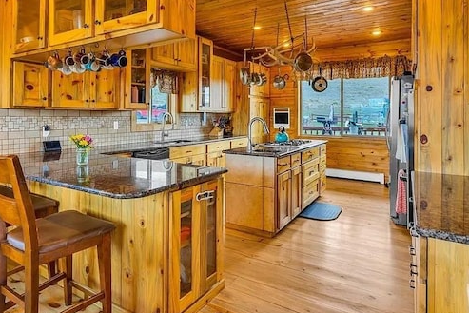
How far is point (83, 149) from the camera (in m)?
2.28
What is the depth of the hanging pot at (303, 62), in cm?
337.5
